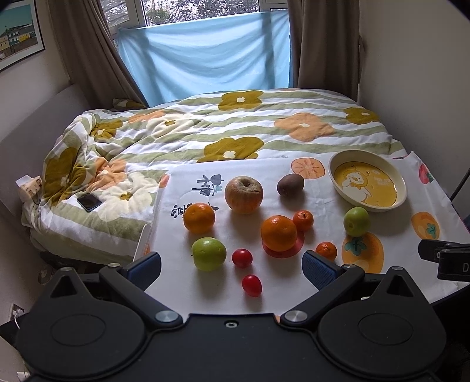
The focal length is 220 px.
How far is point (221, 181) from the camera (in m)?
0.510
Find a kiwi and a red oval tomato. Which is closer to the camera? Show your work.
Kiwi: at (289, 186), depth ≈ 43.0 cm
Red oval tomato: at (252, 285), depth ≈ 30.8 cm
Comparison: 30.8 < 43.0
Answer: red oval tomato
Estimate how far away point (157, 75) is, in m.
1.483
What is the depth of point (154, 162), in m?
0.957
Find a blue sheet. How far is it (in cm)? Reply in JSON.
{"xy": [238, 52], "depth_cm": 138.9}
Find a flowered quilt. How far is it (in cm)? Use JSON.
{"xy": [118, 157], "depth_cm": 102.9}
